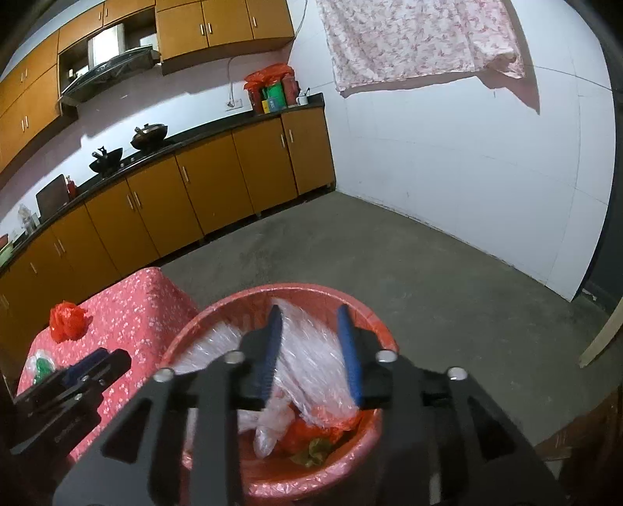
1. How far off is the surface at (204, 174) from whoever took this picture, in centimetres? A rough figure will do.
Approximately 144 cm.
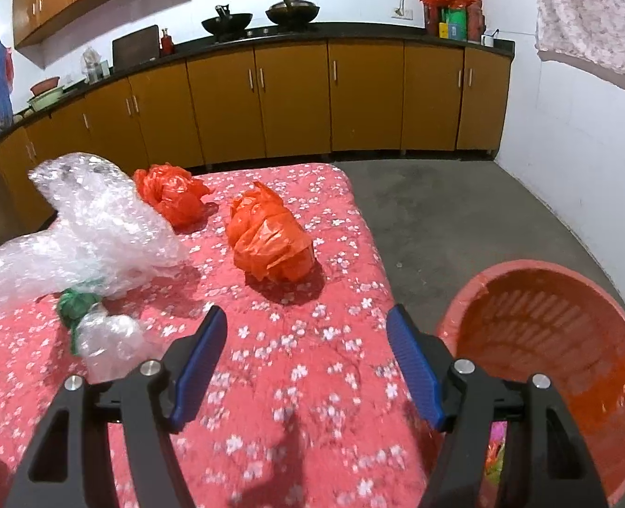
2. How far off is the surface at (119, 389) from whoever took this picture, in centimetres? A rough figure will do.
Approximately 7 cm.
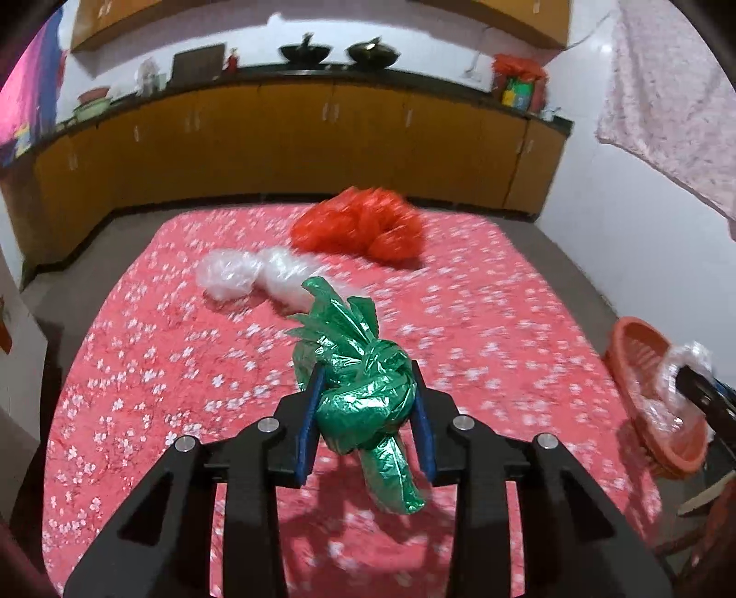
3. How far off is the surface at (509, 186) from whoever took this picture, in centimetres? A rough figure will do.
Approximately 159 cm.
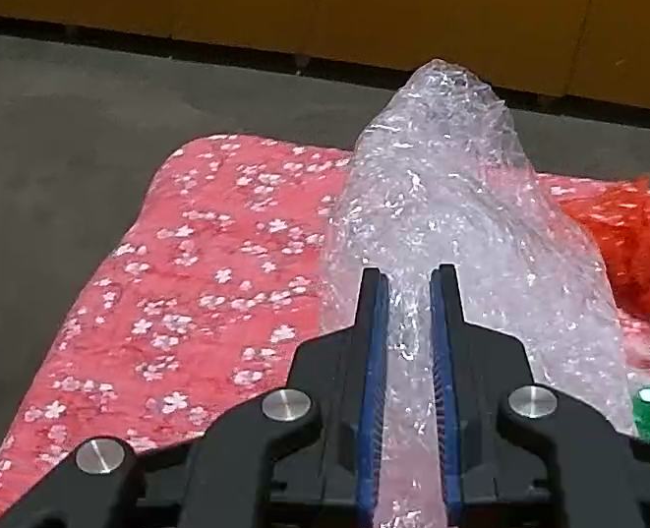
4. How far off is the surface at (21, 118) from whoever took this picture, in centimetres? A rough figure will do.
Approximately 134 cm.
